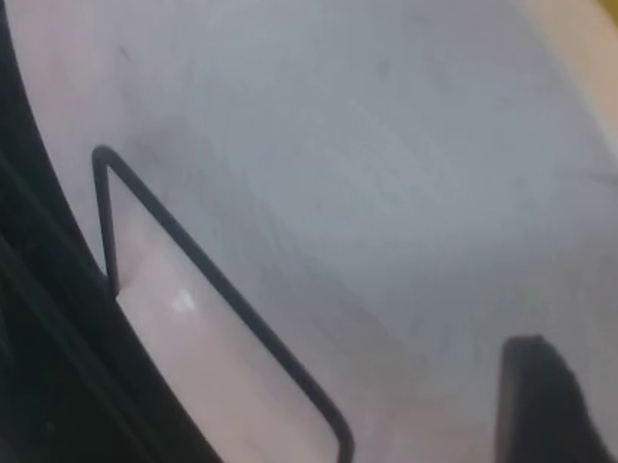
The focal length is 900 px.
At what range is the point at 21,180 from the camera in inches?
11.92

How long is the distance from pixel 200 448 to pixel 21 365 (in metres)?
0.06

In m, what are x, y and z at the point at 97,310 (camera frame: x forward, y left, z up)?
(0.283, 0.066, -0.025)

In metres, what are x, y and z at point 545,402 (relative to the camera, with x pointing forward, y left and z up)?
(0.092, -0.024, -0.018)

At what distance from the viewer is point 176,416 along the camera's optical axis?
267 millimetres

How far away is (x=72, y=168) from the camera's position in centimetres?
23.8

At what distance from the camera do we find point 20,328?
27.8 cm

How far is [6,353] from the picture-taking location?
0.28 m

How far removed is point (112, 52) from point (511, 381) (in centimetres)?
14.1

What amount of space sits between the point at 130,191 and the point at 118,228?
15 millimetres

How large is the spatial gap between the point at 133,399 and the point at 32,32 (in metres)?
0.11

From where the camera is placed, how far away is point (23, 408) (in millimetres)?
265

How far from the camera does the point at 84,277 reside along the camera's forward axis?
0.950 ft

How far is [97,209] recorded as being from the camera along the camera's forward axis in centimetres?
24.5

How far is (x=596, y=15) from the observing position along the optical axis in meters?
0.10

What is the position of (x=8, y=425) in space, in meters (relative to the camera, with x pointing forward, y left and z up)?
(0.261, 0.085, -0.055)
